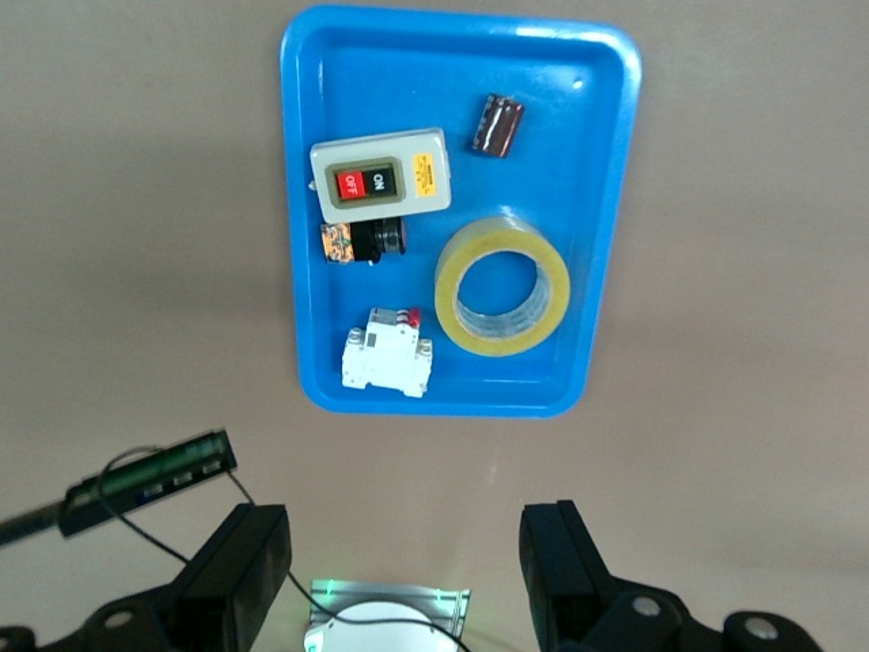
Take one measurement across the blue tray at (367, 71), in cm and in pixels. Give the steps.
True size ≈ 26.2 cm
Edges: (289, 207), (614, 219)
Apparent size = √((614 - 289)² + (219 - 207)²) = 325 px
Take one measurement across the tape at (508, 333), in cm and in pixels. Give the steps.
True size ≈ 11.2 cm
Edges: (449, 337), (545, 241)
Apparent size = √((545 - 449)² + (337 - 241)²) = 136 px
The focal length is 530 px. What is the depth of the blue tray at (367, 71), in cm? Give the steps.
Distance = focal length · true size / apparent size = 530 · 26.2 / 325 = 42.7 cm
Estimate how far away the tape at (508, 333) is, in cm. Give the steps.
Distance = focal length · true size / apparent size = 530 · 11.2 / 136 = 43.6 cm
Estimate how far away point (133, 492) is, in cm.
37.4
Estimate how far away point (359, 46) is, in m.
0.393
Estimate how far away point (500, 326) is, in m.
0.473
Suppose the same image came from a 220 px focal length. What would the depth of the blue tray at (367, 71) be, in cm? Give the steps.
Distance = focal length · true size / apparent size = 220 · 26.2 / 325 = 17.7 cm
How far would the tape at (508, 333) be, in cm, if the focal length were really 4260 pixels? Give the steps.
Distance = focal length · true size / apparent size = 4260 · 11.2 / 136 = 350.8 cm
